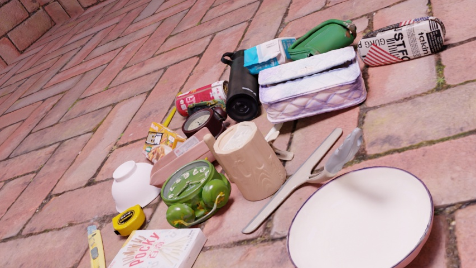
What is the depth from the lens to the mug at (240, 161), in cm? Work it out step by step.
Edge pixels: (227, 128), (272, 194)
Real span across the view ≈ 13.2 cm
Apparent span = sqrt((272 - 227)^2 + (194 - 128)^2) = 80 px
Focal length ≈ 510 px
Distance = focal length * real span / apparent span = 510 * 13.2 / 80 = 84.2 cm
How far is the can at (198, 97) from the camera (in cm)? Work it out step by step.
Edge pixels: (175, 106), (227, 91)
Real span across the view ≈ 12.4 cm
Apparent span = sqrt((227 - 175)^2 + (106 - 91)^2) = 54 px
Distance = focal length * real span / apparent span = 510 * 12.4 / 54 = 117.1 cm
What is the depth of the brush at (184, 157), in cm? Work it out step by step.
Edge pixels: (149, 181), (210, 151)
Real span across the view ≈ 12.7 cm
Apparent span = sqrt((210 - 149)^2 + (181 - 151)^2) = 68 px
Distance = focal length * real span / apparent span = 510 * 12.7 / 68 = 95.2 cm
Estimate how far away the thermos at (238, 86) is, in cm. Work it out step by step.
Edge pixels: (237, 50), (244, 121)
Real span across the view ≈ 15.7 cm
Apparent span = sqrt((244 - 237)^2 + (121 - 50)^2) = 71 px
Distance = focal length * real span / apparent span = 510 * 15.7 / 71 = 112.8 cm
